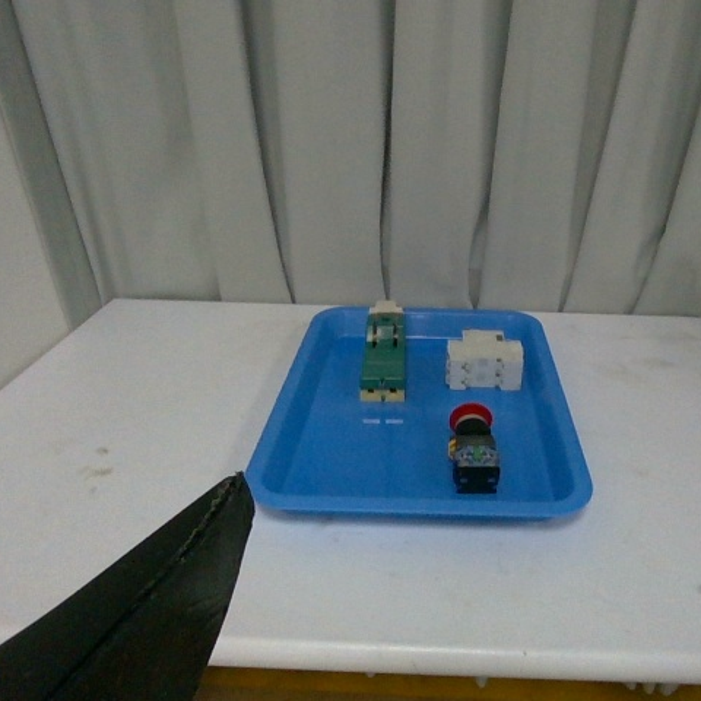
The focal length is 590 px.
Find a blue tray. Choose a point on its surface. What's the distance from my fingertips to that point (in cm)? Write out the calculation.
Where the fingertips would meet: at (477, 482), depth ≈ 10.2 cm
Blue tray: at (339, 466), depth ≈ 49.5 cm
Ahead = object depth - fingertip depth = 49.5 - 10.2 = 39.3 cm
Right of the fingertips ≈ -8.2 cm
Down from the fingertips ≈ 7.0 cm
Distance = √(ahead² + right² + down²) = √(39.3² + (-8.2)² + 7.0²) = 40.8 cm
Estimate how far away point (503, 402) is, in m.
0.578
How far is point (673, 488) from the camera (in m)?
0.482
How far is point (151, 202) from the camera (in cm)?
68.6
